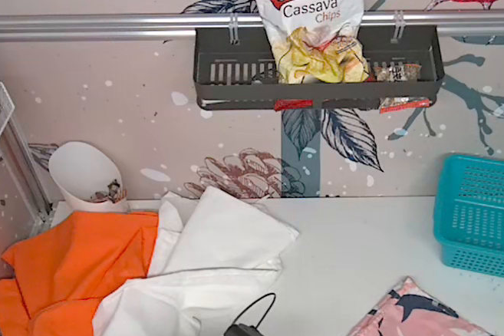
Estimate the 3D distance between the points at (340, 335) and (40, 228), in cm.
73.9
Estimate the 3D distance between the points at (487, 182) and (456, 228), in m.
0.120
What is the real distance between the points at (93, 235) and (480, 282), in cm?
76.8
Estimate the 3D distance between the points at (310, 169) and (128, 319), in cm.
52.1
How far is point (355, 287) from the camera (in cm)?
108.0
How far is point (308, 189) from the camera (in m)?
1.265
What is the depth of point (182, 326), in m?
1.027
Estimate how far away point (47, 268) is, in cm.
111.1
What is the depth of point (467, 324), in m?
1.029
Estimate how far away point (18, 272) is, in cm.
108.9
